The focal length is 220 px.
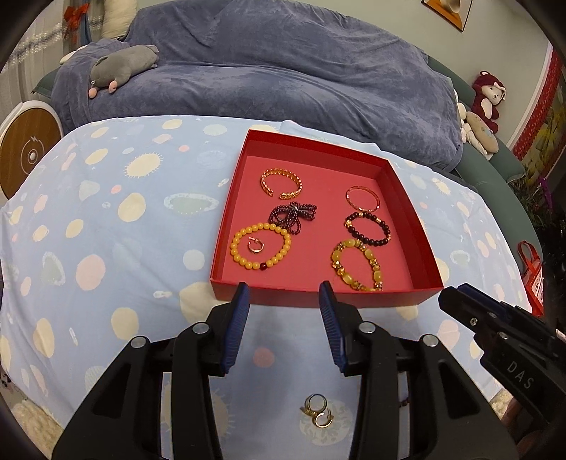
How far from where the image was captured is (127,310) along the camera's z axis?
0.532ft

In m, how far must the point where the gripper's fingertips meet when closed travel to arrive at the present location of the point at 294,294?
0.044

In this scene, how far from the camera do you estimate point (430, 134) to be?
874 millimetres

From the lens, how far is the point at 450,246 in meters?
0.308

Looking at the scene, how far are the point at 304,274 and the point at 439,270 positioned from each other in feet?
0.736

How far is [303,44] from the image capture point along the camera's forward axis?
86.7 centimetres

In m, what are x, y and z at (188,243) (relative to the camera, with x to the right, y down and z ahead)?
(-0.104, 0.016, 0.222)

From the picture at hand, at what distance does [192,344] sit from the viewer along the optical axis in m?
0.067

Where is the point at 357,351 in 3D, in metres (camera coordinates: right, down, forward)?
(0.028, 0.046, 0.069)

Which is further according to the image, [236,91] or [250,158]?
[236,91]

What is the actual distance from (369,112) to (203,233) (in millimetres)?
912

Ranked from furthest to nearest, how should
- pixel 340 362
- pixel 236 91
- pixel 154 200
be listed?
pixel 236 91 > pixel 154 200 > pixel 340 362

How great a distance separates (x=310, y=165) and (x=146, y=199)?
0.256 meters

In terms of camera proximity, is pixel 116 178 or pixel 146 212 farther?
pixel 116 178

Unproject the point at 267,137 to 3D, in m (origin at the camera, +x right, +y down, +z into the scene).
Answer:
(-0.023, -0.140, 0.309)

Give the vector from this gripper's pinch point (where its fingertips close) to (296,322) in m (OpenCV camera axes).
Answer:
(0.013, 0.054, 0.064)

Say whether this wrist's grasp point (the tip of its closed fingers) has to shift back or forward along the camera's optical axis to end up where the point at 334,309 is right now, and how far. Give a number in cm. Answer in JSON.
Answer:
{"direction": "back", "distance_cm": 3.8}

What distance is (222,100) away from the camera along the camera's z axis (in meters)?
0.705

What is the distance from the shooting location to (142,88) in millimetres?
630

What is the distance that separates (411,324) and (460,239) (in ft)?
0.808

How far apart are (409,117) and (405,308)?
106.1cm

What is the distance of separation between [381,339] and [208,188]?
0.268 m

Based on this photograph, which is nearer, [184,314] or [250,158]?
[184,314]

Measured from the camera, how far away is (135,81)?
64.3 centimetres

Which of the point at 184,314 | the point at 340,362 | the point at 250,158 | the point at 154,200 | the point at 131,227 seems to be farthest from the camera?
the point at 250,158

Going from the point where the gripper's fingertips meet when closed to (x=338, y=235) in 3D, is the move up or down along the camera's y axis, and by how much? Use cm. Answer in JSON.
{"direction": "up", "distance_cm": 2.8}

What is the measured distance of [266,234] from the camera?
0.250 meters
